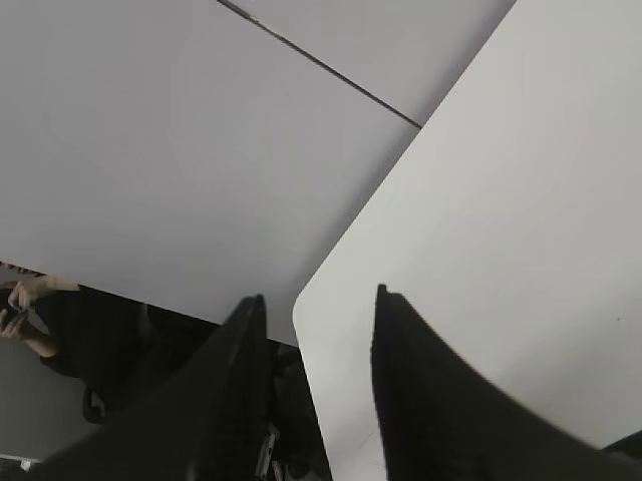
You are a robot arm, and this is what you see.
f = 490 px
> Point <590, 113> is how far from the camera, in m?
0.431
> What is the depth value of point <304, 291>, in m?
0.736
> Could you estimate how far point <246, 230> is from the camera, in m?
0.686
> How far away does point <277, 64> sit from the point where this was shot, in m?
0.560
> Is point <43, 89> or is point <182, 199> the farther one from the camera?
point <182, 199>
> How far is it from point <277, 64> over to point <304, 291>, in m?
0.334
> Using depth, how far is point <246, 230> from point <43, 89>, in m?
0.291
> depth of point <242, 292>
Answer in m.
0.754
